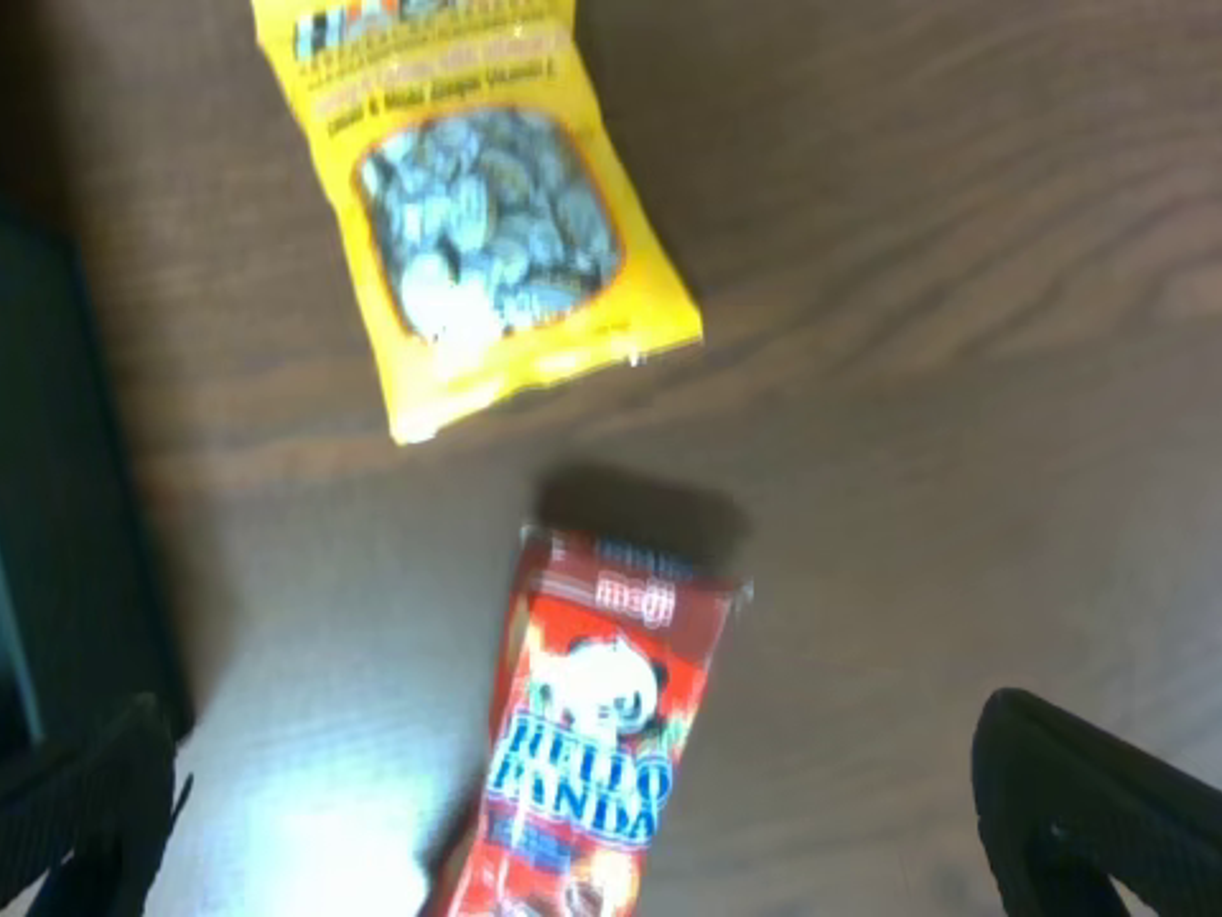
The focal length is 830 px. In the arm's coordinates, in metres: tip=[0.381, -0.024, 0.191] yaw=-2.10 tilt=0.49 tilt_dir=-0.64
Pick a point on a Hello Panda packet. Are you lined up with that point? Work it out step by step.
Hello Panda packet: pixel (617, 615)
Going straight down, the gripper lands at: (535, 600)
Error right in the image ≈ 0.024 m
Error up in the image ≈ -0.004 m
Image right, in the arm's axes = (cos(yaw), sin(yaw)) = (cos(-2.10), sin(-2.10)) = (-0.505, -0.863)
Image up, in the arm's axes = (-sin(yaw), cos(yaw)) = (0.863, -0.505)
Move = error right × image right + error up × image up = 0.024 × (-0.505, -0.863) + (-0.004) × (0.863, -0.505) = (-0.016, -0.019) m
Goal = tip + move = (0.381, -0.024) + (-0.016, -0.019) = (0.365, -0.043) m
Length of the move = √((-0.016)² + (-0.019)²) = 0.025 m
Lined up (within 0.02 m)? 0.025 ≥ 0.02, so no
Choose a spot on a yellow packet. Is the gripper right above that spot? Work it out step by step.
Yellow packet: pixel (523, 291)
Going straight down, the gripper lands at: (535, 600)
Error right in the image ≈ -0.005 m
Error up in the image ≈ 0.098 m
Image right, in the arm's axes = (cos(yaw), sin(yaw)) = (cos(-2.10), sin(-2.10)) = (-0.505, -0.863)
Image up, in the arm's axes = (-sin(yaw), cos(yaw)) = (0.863, -0.505)
Move = error right × image right + error up × image up = -0.005 × (-0.505, -0.863) + 0.098 × (0.863, -0.505) = (0.087, -0.045) m
Goal = tip + move = (0.381, -0.024) + (0.087, -0.045) = (0.468, -0.069) m
Length of the move = √(0.087² + (-0.045)²) = 0.098 m
Lined up (within 0.02 m)? 0.098 ≥ 0.02, so no
